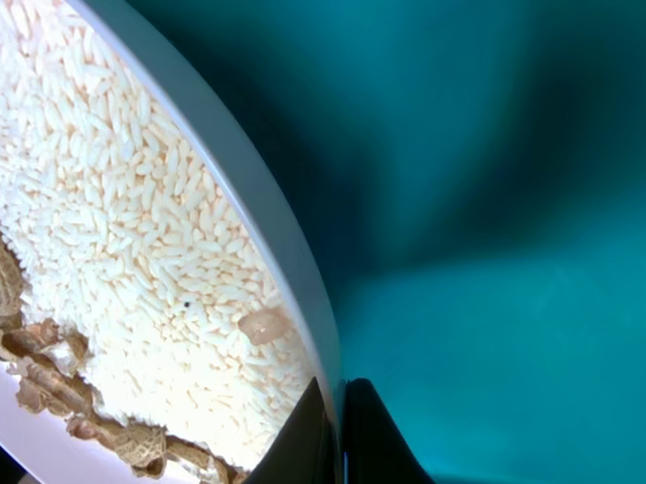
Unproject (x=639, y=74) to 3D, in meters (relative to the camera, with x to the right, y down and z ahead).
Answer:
(0.054, -0.029, 0.072)

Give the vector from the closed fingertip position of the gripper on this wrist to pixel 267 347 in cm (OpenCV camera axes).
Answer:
(-1.7, -0.8, 1.2)

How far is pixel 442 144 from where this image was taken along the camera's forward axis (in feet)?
0.30

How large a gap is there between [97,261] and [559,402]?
0.13 meters

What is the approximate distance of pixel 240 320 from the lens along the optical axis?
0.11 m

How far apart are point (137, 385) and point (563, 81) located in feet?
0.45

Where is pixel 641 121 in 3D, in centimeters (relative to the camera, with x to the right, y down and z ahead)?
(5.7, -2.1, 7.5)

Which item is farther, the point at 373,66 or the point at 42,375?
the point at 42,375

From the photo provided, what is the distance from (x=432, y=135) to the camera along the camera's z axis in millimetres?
92

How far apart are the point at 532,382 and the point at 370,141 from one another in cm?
7.3

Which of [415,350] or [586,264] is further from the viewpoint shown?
[415,350]

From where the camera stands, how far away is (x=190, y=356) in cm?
12.2

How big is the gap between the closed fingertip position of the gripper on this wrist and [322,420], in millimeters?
23

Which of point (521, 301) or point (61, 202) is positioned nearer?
point (521, 301)

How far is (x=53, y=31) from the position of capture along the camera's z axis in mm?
99

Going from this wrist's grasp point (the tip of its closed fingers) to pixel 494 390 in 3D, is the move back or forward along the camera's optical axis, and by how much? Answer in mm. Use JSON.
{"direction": "forward", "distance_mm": 20}

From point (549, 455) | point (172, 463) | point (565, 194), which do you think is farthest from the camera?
point (172, 463)

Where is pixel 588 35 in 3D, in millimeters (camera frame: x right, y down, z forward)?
(46, -36, 73)

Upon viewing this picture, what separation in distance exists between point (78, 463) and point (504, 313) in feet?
0.49

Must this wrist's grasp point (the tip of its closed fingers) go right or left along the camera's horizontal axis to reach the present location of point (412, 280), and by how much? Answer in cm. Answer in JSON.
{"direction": "right", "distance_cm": 2.0}

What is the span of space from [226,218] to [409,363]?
0.07 meters

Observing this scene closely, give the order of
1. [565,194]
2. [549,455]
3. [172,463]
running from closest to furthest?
[565,194]
[549,455]
[172,463]

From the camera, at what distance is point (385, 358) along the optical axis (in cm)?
12.6

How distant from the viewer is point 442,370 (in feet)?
0.39

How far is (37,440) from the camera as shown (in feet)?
0.51

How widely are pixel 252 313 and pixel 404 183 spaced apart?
0.157 feet

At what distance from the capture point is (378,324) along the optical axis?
12.2 centimetres
